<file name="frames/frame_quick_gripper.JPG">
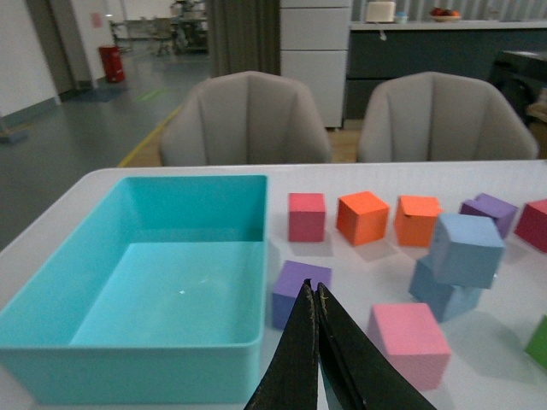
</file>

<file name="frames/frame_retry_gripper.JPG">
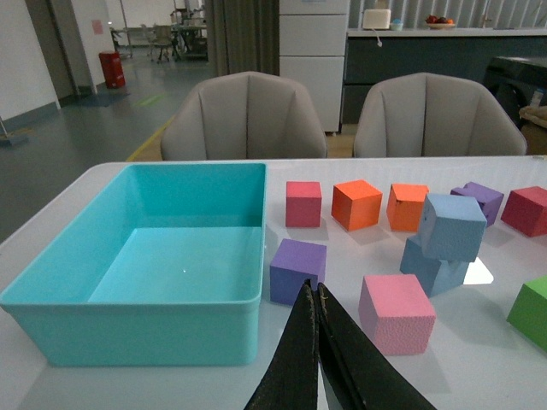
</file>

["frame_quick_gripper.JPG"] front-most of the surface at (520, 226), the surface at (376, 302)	The surface at (376, 302)
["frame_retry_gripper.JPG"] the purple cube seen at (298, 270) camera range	39.7 centimeters
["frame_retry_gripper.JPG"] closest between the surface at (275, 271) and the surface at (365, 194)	The surface at (275, 271)
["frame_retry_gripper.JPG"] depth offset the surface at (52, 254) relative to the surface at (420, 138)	-69.4 centimeters
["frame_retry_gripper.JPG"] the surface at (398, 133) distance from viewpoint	103.8 centimeters
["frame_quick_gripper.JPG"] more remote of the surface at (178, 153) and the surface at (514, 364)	The surface at (178, 153)
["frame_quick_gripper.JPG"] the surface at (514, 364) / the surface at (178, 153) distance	85.1 centimeters
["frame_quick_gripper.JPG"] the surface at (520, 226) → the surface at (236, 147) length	73.7 centimeters
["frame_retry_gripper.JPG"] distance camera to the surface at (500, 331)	39.7 centimeters
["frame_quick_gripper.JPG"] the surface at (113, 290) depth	47.2 centimeters
